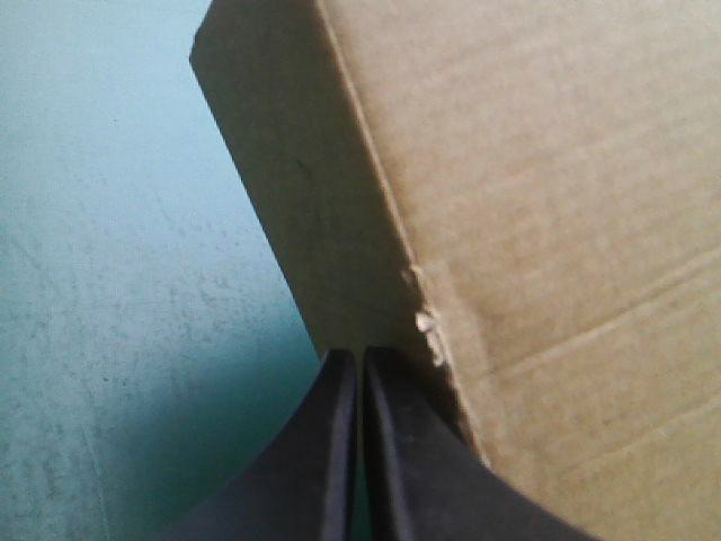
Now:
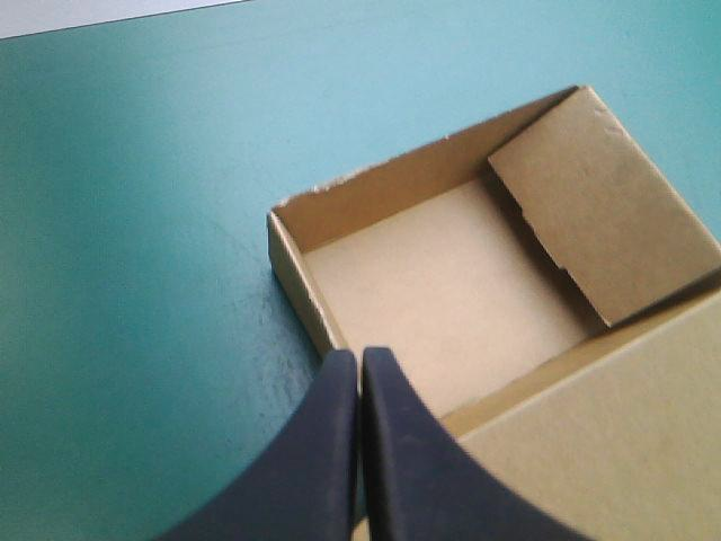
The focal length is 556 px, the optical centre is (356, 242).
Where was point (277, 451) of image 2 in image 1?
on the gripper
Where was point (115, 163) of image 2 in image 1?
out of view
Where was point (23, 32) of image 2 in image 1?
out of view
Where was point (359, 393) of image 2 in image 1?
on the gripper
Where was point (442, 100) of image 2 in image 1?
hidden
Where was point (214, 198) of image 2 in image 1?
out of view
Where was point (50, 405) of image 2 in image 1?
out of view
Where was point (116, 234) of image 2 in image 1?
out of view
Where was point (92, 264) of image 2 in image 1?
out of view
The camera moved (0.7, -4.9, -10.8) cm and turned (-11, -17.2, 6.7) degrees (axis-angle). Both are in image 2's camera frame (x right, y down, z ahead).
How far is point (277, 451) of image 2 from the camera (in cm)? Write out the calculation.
Same point in image 1: it moves with the camera, so can't triangulate
Depth by eye ~ 7.8 cm
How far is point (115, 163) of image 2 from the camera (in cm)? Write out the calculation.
Same point in image 1: out of view, so can't triangulate
Depth by eye ~ 49.2 cm
